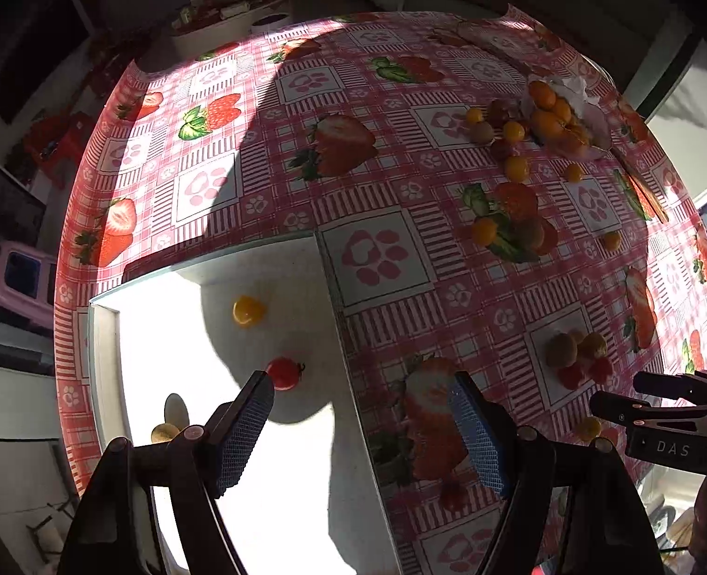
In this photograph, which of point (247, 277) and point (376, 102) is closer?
point (247, 277)

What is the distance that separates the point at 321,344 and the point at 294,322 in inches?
0.96

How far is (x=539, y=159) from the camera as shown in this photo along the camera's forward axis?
236mm

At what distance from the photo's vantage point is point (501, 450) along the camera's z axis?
2.45 inches

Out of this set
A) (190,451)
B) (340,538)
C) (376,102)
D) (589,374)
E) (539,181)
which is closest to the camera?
(190,451)

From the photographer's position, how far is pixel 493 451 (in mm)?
64

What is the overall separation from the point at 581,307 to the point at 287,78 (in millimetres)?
403

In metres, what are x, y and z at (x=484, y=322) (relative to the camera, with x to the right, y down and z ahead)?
(0.093, 0.025, 0.189)

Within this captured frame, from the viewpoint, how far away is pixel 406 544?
0.14 metres

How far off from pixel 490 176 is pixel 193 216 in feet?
0.89

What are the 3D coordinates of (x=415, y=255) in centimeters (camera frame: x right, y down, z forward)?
(4.5, -2.3, 20.6)

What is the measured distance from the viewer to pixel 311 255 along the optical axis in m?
0.20

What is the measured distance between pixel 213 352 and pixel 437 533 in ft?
0.69

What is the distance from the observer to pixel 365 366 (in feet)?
0.60

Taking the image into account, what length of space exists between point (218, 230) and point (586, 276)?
1.064 ft

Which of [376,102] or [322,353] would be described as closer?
[322,353]

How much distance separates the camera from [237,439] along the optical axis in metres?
0.07

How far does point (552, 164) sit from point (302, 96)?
0.28 meters

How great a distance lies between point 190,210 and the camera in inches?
8.93

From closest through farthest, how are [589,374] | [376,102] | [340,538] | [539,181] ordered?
[340,538], [589,374], [539,181], [376,102]

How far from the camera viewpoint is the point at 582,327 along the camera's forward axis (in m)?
0.18

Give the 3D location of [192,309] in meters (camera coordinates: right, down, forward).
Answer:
(-0.123, 0.016, 0.194)

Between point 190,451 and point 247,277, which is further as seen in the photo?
point 247,277
